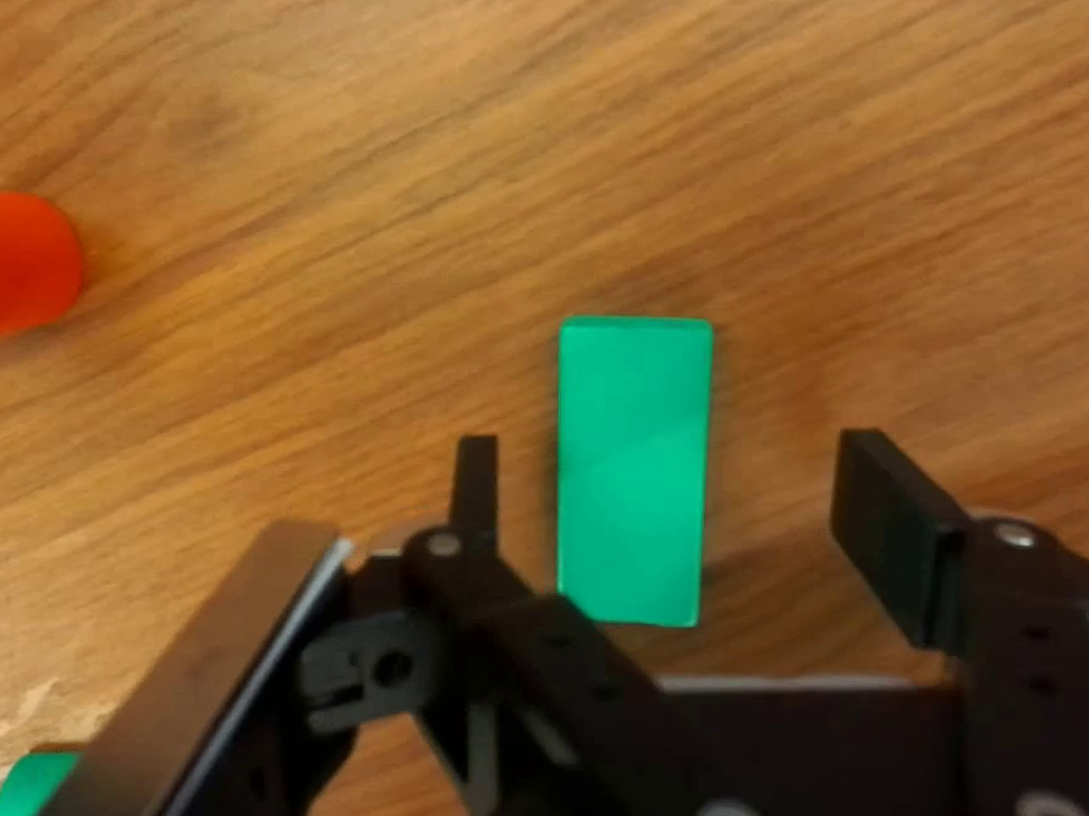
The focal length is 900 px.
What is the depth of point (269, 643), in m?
0.099
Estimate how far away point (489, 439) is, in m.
0.156
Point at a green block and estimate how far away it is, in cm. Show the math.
Pixel: (632, 359)
Endpoints: (629, 622), (636, 318)
Apparent size = √((636 − 629)² + (622 − 318)²) = 304 px
True size ≈ 5.8 cm
Distance = focal length × true size ÷ apparent size = 900 × 5.8 ÷ 304 = 17.2 cm
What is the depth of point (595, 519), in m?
0.169
